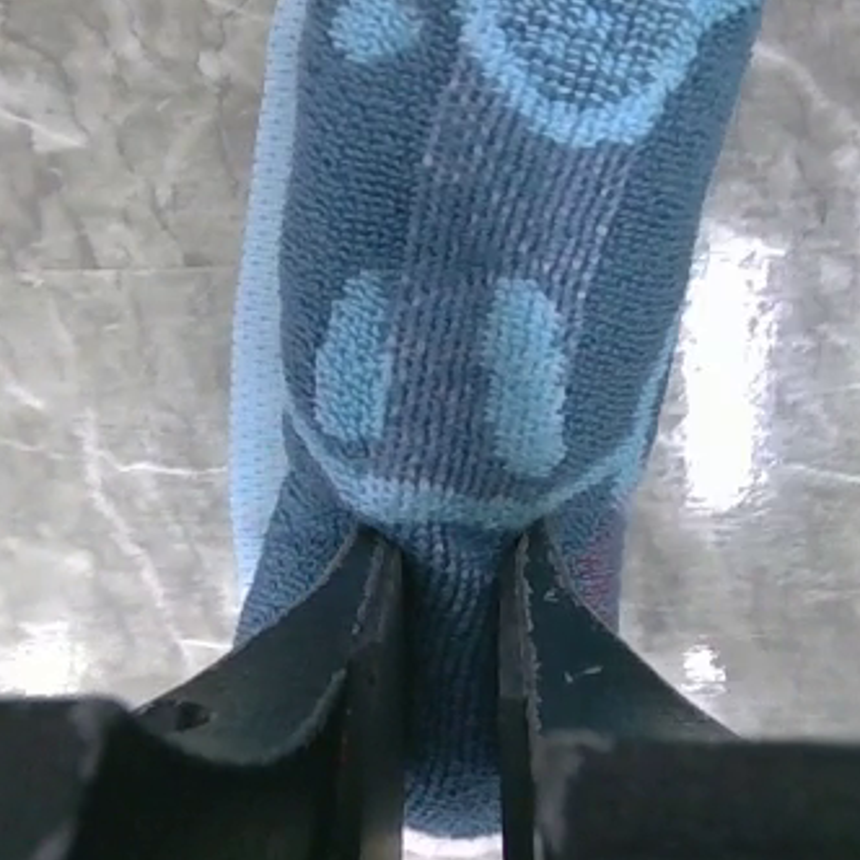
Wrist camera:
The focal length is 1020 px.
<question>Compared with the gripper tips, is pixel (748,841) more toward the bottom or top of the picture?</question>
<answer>bottom</answer>
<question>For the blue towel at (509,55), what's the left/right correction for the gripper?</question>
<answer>0.6 centimetres right</answer>
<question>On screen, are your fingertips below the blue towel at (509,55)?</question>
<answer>yes</answer>
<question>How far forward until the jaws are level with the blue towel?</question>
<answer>1.5 centimetres</answer>
